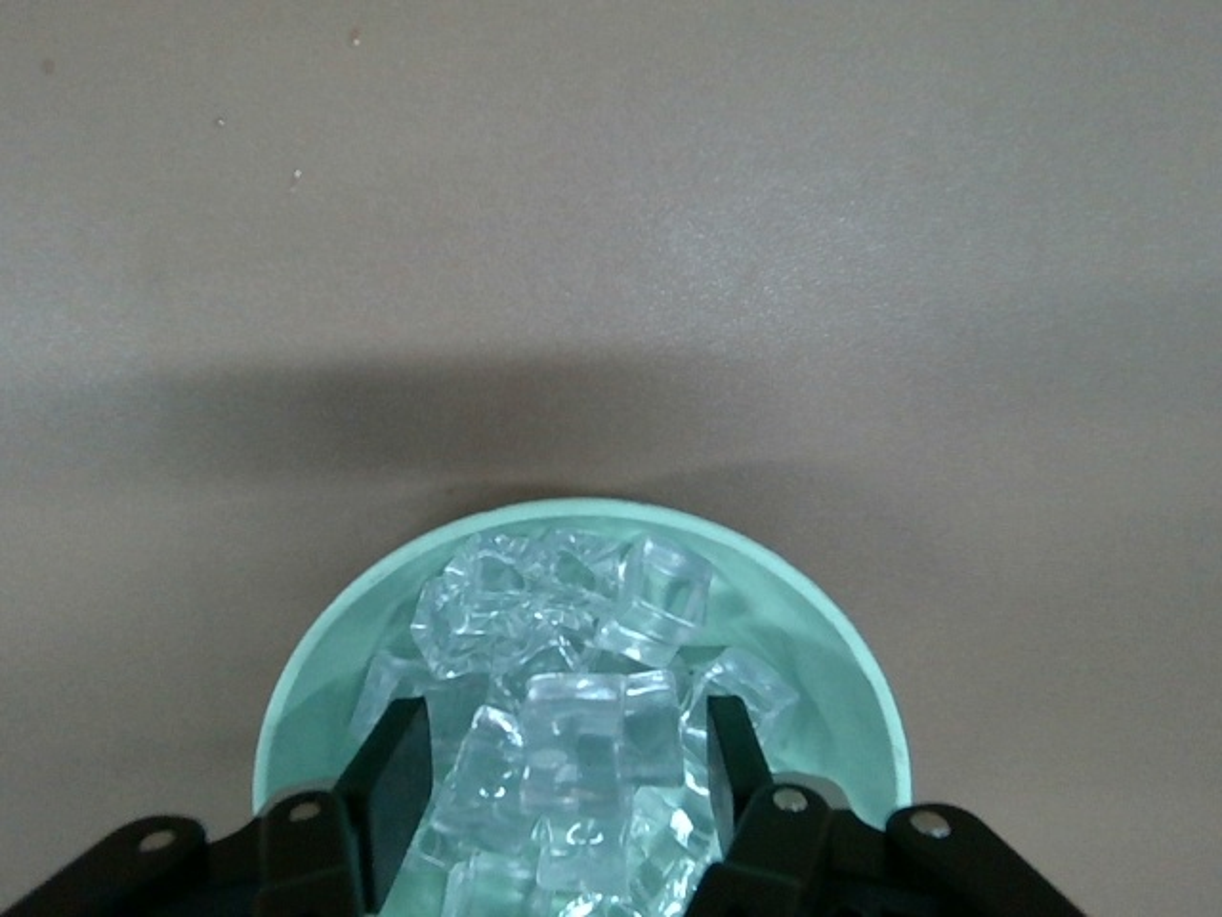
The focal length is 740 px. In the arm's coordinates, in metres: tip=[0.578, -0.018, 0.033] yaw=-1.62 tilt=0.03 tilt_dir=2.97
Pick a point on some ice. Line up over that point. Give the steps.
Ice: pixel (655, 619)
Going straight down, the gripper lands at: (570, 695)
Offset right in the picture ≈ 0.021 m
Offset up in the picture ≈ 0.018 m
Picture right, in the arm's axes = (cos(yaw), sin(yaw)) = (cos(-1.62), sin(-1.62)) = (-0.049, -0.999)
Picture up, in the arm's axes = (-sin(yaw), cos(yaw)) = (0.999, -0.049)
Move = offset right · picture right + offset up · picture up = 0.021 · (-0.049, -0.999) + 0.018 · (0.999, -0.049) = (0.017, -0.022) m
New position = tip + move = (0.578, -0.018) + (0.017, -0.022) = (0.595, -0.040) m
Length of the move = √(0.017² + (-0.022)²) = 0.028 m
Already lined up (within 0.02 m)? 0.028 ≥ 0.02, so no
